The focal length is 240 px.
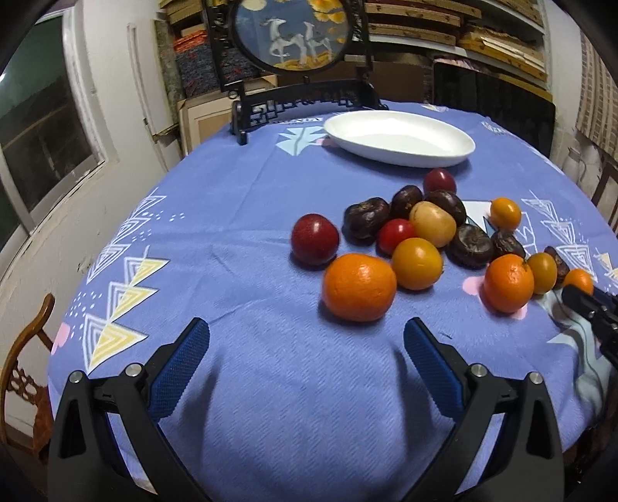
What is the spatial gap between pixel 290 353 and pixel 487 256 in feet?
0.563

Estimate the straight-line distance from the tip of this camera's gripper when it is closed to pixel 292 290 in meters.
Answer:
0.045

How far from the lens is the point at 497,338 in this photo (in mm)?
119

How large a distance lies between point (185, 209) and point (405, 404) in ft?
1.000

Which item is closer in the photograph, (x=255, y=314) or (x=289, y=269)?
(x=255, y=314)

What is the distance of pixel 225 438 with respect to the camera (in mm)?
95

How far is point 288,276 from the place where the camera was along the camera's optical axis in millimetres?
184

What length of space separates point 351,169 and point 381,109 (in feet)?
1.221

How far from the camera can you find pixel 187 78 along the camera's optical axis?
1.114 m

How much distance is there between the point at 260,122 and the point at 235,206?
34.5 centimetres

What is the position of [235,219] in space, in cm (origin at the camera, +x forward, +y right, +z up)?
(24.6, -7.5, 3.7)

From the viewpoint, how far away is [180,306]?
16.9cm

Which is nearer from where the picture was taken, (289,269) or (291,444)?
(291,444)

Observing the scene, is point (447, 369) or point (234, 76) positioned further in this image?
point (234, 76)

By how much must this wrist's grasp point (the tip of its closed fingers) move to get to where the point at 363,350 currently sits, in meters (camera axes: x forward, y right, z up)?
(0.002, 0.035, -0.024)

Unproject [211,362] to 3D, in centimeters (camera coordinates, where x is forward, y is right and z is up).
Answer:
(13.4, -6.1, -7.0)

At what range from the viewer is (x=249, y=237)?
0.223m

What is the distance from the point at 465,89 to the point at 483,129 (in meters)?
2.275

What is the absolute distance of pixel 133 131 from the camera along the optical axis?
3.040ft

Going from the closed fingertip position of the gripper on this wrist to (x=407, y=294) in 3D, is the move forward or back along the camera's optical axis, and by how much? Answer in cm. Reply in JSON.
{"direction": "forward", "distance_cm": 2.9}

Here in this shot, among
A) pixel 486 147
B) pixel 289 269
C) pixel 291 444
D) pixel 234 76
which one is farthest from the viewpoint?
pixel 234 76

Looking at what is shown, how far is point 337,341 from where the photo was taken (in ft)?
0.459

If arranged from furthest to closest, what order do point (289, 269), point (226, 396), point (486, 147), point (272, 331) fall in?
point (486, 147)
point (289, 269)
point (272, 331)
point (226, 396)

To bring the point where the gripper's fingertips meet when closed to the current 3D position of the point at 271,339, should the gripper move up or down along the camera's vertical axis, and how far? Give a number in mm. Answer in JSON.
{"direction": "down", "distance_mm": 20}

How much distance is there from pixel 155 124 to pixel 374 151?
4.710 ft

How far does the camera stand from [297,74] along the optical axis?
44.3cm

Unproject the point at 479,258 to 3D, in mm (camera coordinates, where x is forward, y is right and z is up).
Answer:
(157, 143, -3)
